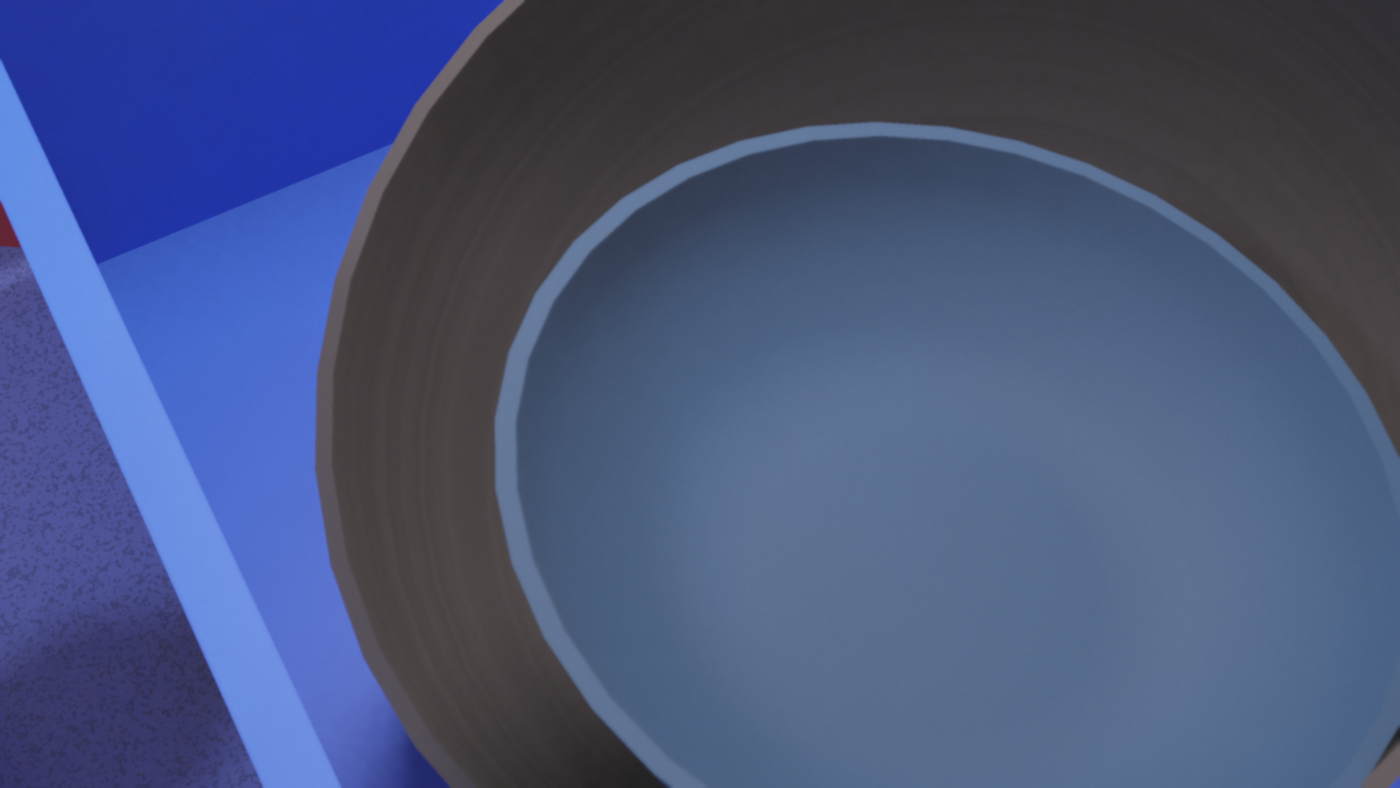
Estimate the true distance between the point at (1281, 754) and the bowl located at (947, 481). 6.9 cm
What's the camera's distance to the bowl located at (947, 481)? 35.5 cm
Is the point at (419, 506) further away from the camera than the point at (787, 768)? Yes or no? yes
Please report the distance between the lens and the point at (679, 542). 33.9 cm
From this vantage point, how far off is the point at (975, 28)? 40.6 cm
The point at (1209, 547) is it farther from camera than the point at (395, 14)? Yes or no? no
does the camera sit more than 47 cm from the point at (1281, 754)
Yes or no? no
